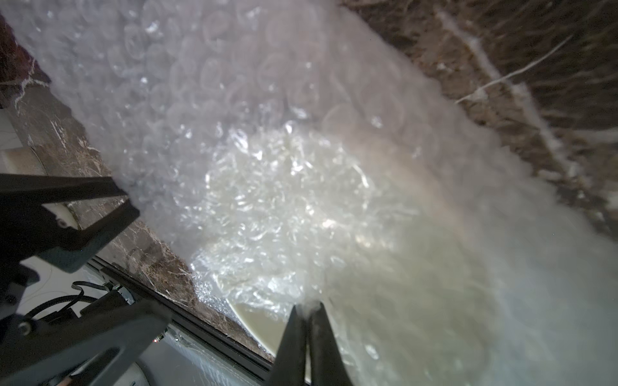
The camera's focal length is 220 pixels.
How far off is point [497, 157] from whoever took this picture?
Roughly 9.3 cm
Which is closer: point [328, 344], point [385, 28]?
Point [328, 344]
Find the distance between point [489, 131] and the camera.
Roughly 9.1 cm
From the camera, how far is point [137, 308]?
Roughly 7.8 cm
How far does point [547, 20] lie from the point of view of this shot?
Roughly 7.4 cm
